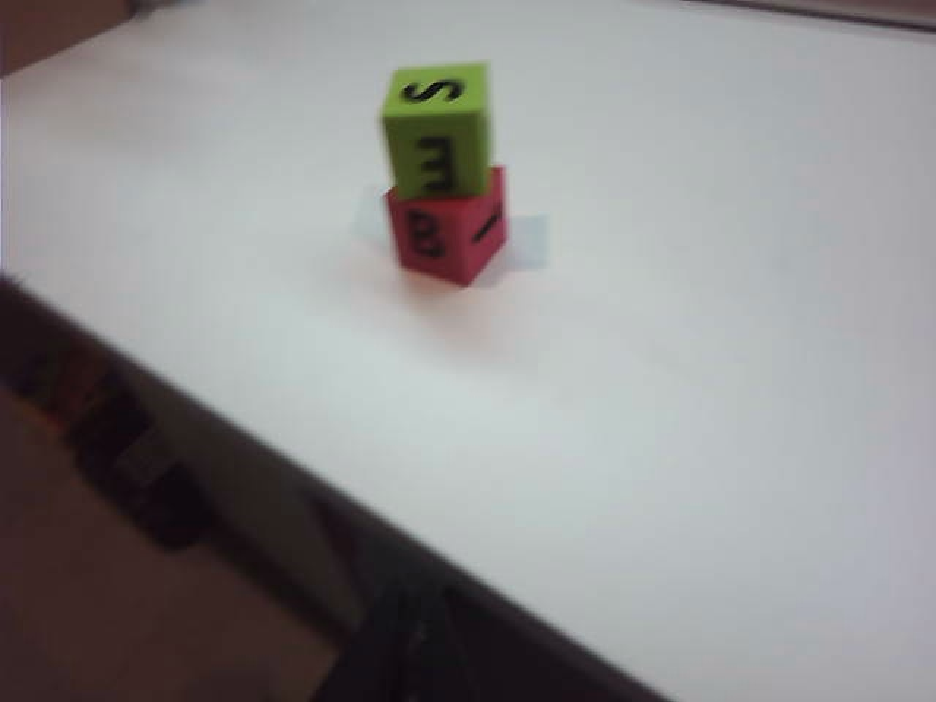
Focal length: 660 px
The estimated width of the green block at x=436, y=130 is 0.05 metres.
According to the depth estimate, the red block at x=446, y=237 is 0.36 metres from the camera.
